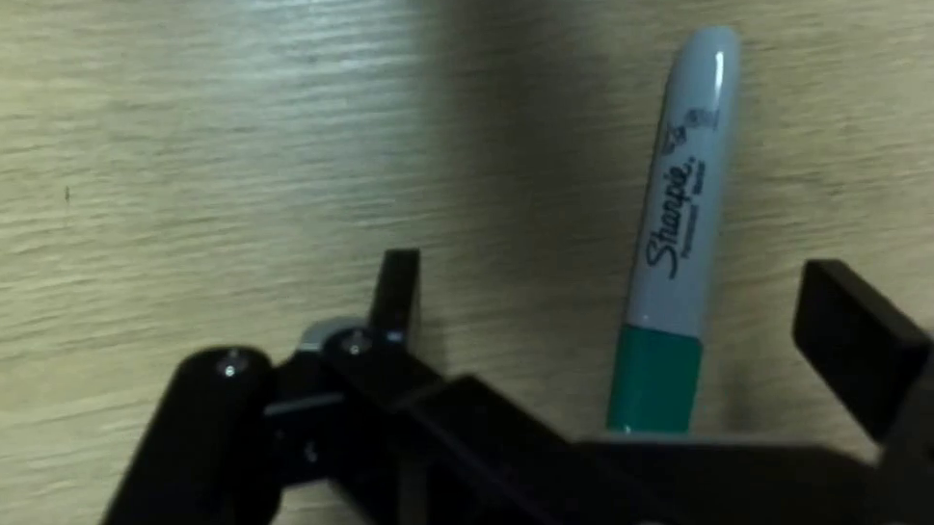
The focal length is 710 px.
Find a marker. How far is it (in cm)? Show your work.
Pixel: (677, 238)
Endpoints: (641, 224), (716, 235)
Apparent span = √((716 − 641)² + (235 − 224)²) = 76 px
Actual span ≈ 2.0 cm
Distance from the camera = focal length × actual span / apparent span = 710 × 2.0 / 76 = 18.7 cm
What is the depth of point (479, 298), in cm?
20.3
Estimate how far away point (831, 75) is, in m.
0.213
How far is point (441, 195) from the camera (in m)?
0.205
